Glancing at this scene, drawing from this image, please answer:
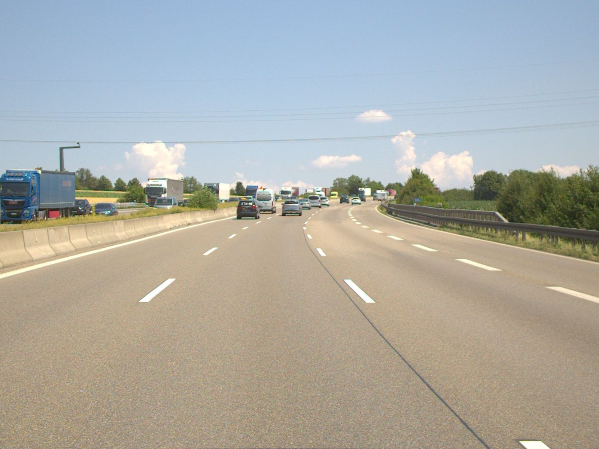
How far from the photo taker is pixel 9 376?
37.4ft

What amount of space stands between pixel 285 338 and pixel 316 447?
6.62 m

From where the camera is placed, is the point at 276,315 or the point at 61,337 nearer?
the point at 61,337

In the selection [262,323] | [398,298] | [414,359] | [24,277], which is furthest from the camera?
[24,277]

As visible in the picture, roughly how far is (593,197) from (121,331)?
134 feet

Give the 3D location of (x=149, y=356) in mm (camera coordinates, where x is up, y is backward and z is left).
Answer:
(-1330, -12939, 1512)

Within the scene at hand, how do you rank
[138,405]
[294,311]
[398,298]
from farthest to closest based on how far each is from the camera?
1. [398,298]
2. [294,311]
3. [138,405]

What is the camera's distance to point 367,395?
1055 centimetres

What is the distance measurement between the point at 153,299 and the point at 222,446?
40.3ft

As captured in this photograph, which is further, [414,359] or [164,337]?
[164,337]

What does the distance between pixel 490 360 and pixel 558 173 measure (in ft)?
174

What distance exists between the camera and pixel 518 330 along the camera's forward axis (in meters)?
16.1

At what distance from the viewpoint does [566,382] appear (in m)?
11.5

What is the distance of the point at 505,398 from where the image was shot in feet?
34.2

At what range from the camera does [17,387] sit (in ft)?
35.2

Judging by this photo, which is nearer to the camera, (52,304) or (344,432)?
(344,432)

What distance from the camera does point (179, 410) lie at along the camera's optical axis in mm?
9593

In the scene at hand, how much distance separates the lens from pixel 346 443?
836cm

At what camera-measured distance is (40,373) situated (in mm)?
11560

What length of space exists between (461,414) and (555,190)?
185 feet

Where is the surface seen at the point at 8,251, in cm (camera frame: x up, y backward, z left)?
(-63, -2954, 673)

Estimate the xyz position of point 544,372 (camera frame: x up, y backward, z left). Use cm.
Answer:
(-138, -1213, -231)

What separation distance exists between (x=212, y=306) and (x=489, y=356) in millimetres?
6610
